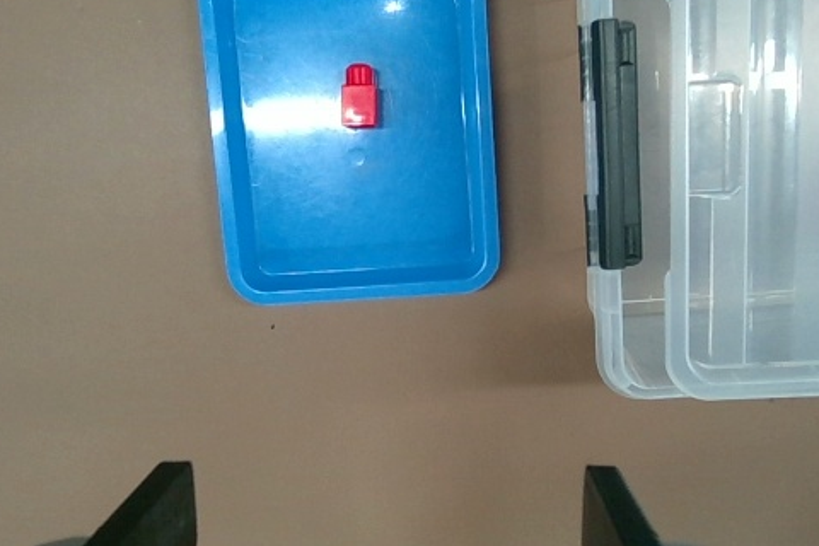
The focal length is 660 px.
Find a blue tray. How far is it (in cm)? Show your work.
Location: (335, 212)
Opposite edges: (213, 126), (490, 110)
Size in the image = √((490 - 213)² + (126 - 110)²) = 277 px
True size ≈ 26.0 cm
Distance from the camera = focal length · true size / size in the image = 660 · 26.0 / 277 = 61.9 cm
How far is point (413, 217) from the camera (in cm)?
65.5
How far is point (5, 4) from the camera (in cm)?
63.2
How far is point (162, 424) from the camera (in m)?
0.69
